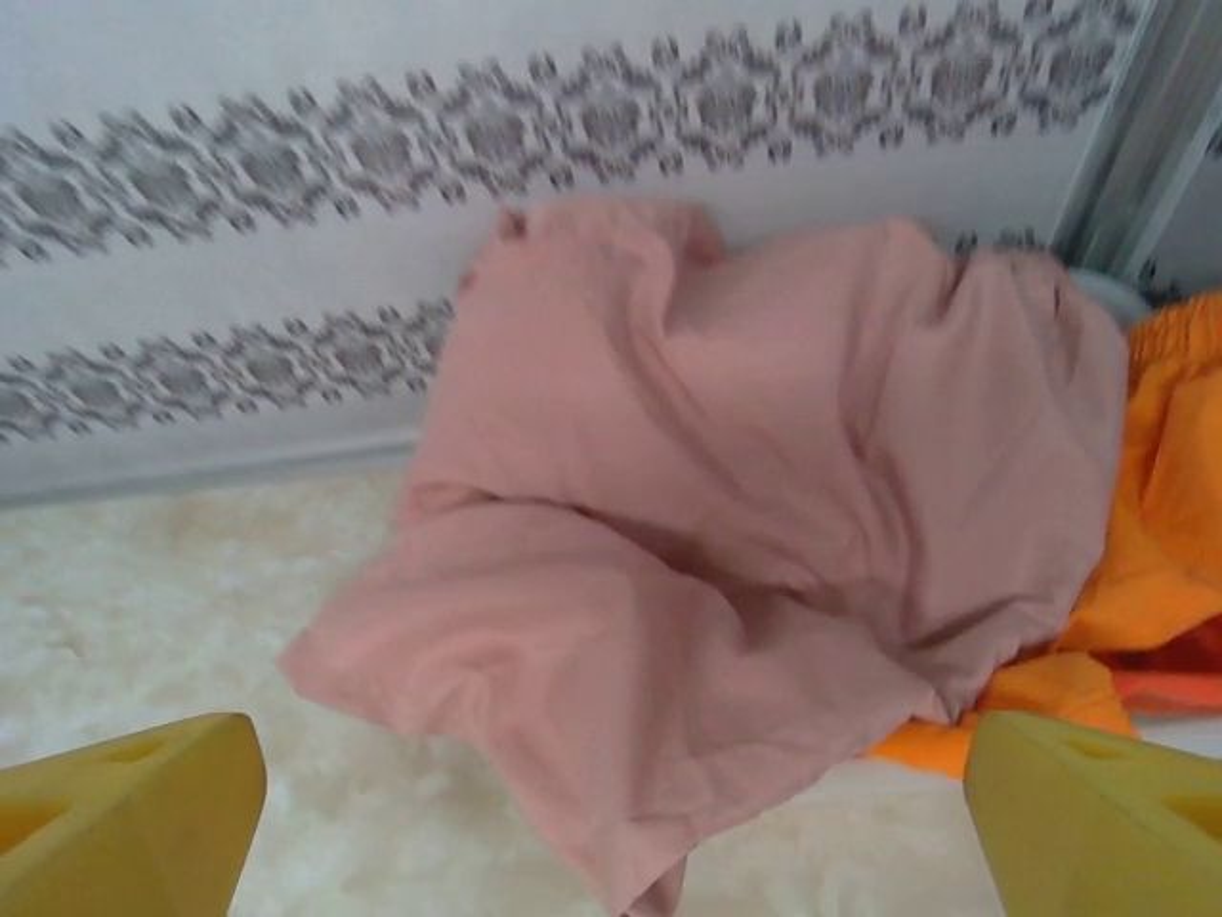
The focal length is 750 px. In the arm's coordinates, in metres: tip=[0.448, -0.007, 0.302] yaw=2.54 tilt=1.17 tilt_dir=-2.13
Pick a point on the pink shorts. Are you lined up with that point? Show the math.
Pink shorts: at (764, 497)
Where the gripper would land if lowered vertically: below the image
Error right in the image ≈ 0.049 m
Error up in the image ≈ 0.164 m
Image right, in the arm's axes = (cos(yaw), sin(yaw)) = (cos(2.54), sin(2.54)) = (-0.824, 0.566)
Image up, in the arm's axes = (-sin(yaw), cos(yaw)) = (-0.566, -0.824)
Move = error right × image right + error up × image up = 0.049 × (-0.824, 0.566) + 0.164 × (-0.566, -0.824) = (-0.133, -0.107) m
Target = tip + move = (0.448, -0.007) + (-0.133, -0.107) = (0.315, -0.114) m
Distance to move = √((-0.133)² + (-0.107)²) = 0.171 m
Lined up (within 0.02 m)? 0.171 ≥ 0.02, so no
